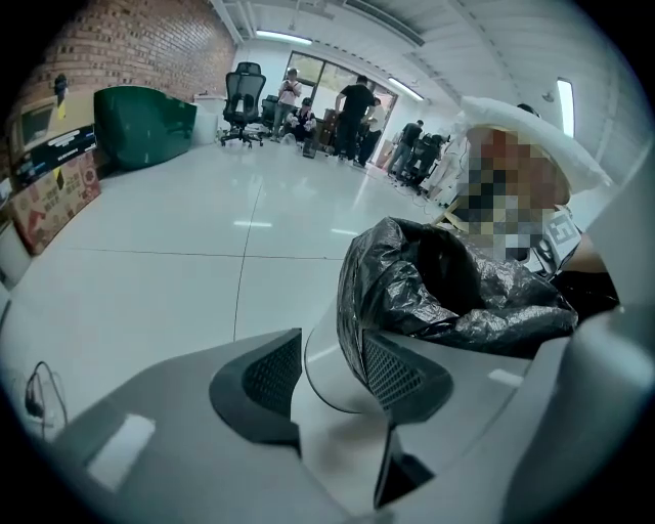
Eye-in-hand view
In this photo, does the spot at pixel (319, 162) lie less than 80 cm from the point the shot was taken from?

no

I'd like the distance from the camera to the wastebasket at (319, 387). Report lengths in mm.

263 mm

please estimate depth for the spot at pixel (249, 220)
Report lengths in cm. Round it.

59 cm

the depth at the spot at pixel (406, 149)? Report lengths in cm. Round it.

286 cm

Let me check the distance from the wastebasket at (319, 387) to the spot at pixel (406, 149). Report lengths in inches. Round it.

163 in

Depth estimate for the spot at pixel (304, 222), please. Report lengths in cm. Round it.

70 cm

